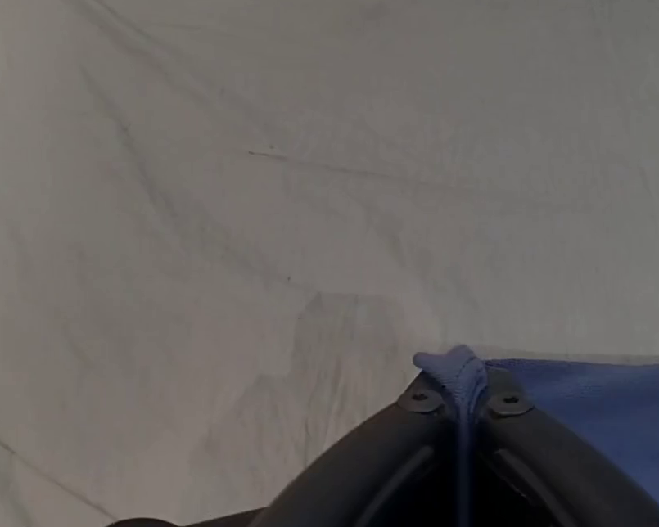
- Is point 617,110 in excess of 0.2 metres from the lens?
= Yes.
- Say the depth of point 203,24. Give it in metres. Digits only.
= 0.377
- Nearer to camera: point 189,467, or point 557,466?
= point 557,466
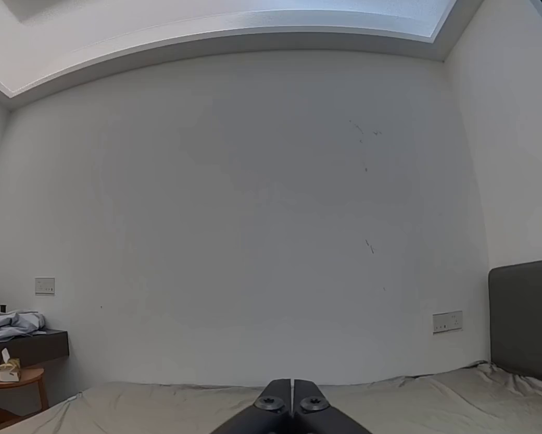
- Is point 161,228 in excess of 3 metres from the lens?
= No.
- Say the depth of point 350,159. Give it in metres. Digits only.
= 1.465
- Nearer to camera: point 44,317, or point 137,87?
= point 44,317
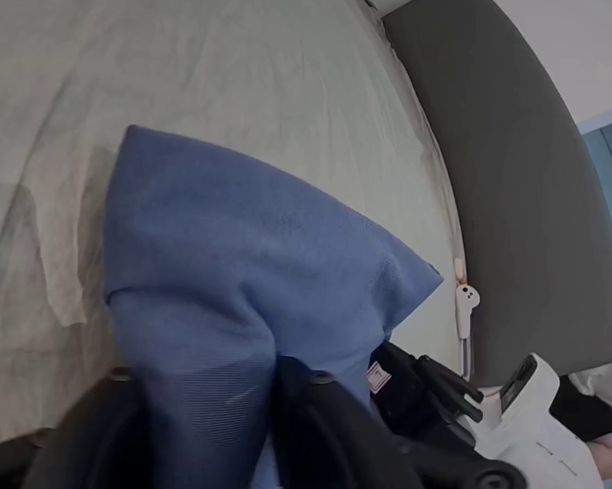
- Is point 43,245 in excess of 0.046 metres from the lens?
= Yes.
- Say the depth of point 204,38. Give it in metres. Digits only.
= 0.158
- Nearer to camera: point 29,337, or point 224,12?
= point 29,337
